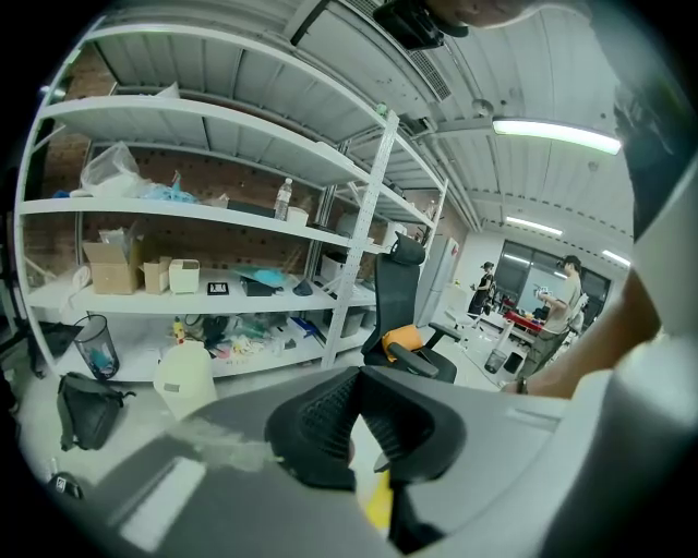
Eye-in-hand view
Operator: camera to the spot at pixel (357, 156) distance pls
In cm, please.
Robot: 130.0cm.
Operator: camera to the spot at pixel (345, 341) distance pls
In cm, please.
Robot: 130.9cm.
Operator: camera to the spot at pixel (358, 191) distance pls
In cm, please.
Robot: 105.3cm.
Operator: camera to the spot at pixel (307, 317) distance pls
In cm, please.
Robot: 153.8cm.
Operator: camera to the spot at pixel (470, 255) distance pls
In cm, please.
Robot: 389.6cm.
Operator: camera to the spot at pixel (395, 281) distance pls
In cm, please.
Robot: 89.8cm.
